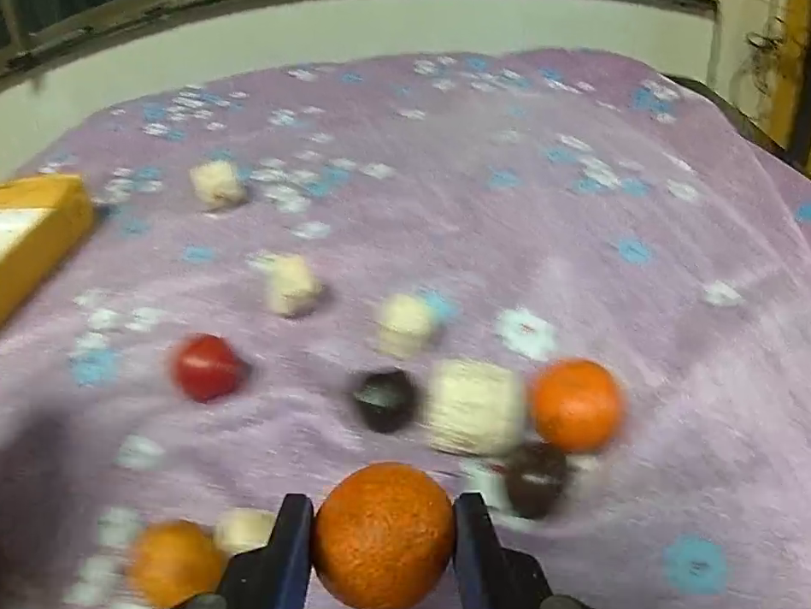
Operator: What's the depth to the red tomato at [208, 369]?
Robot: 20.5 cm
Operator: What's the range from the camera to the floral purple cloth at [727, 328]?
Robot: 20.0 cm
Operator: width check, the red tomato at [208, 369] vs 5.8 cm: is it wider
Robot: no
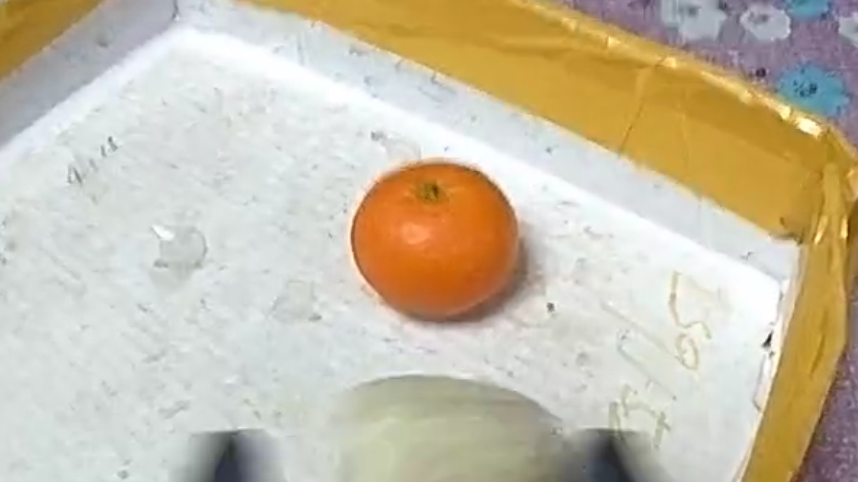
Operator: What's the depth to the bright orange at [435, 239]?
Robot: 17.8 cm
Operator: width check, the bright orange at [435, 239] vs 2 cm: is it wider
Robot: yes
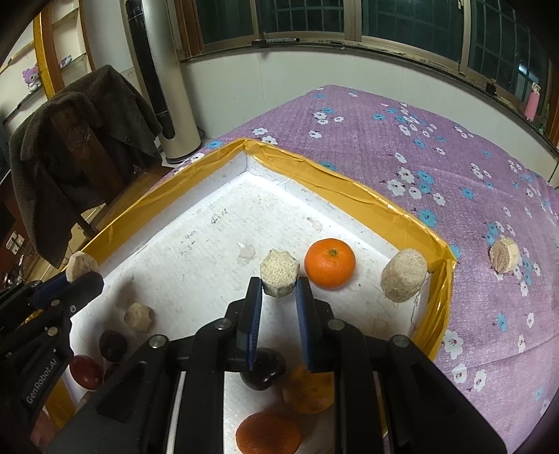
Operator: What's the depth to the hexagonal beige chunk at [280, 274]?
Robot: 11.9 cm
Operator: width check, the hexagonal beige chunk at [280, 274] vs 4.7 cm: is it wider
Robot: no
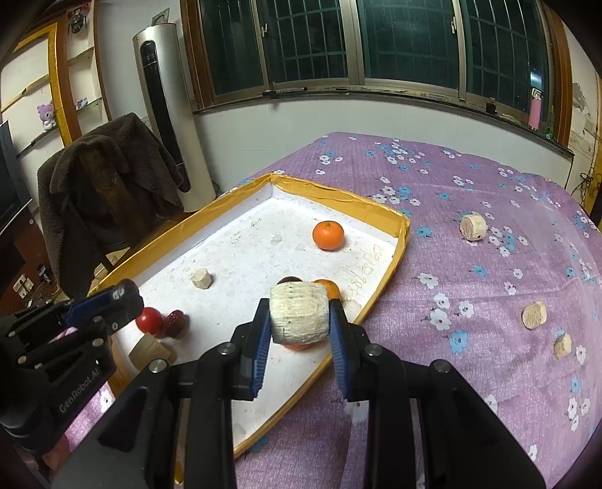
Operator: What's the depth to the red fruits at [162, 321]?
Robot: 18.2 cm
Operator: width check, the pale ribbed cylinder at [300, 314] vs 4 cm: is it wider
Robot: no
